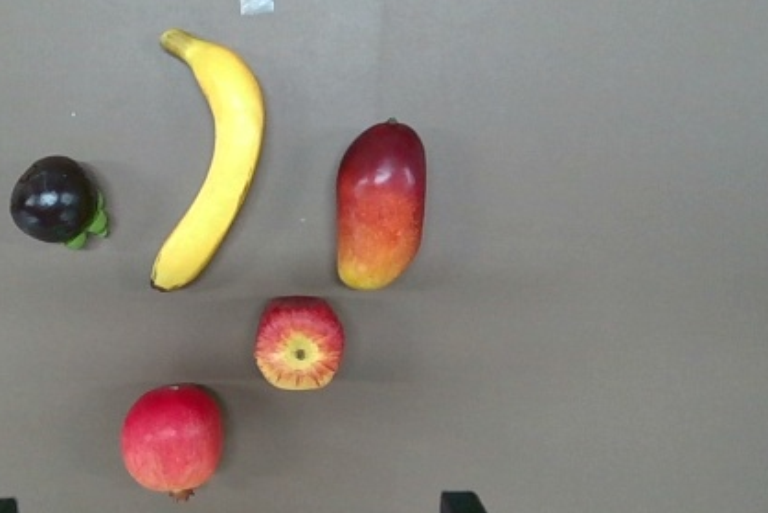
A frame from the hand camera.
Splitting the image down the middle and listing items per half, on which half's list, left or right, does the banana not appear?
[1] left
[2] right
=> 2
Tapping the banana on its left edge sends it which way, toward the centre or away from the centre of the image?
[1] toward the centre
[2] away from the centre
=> 1
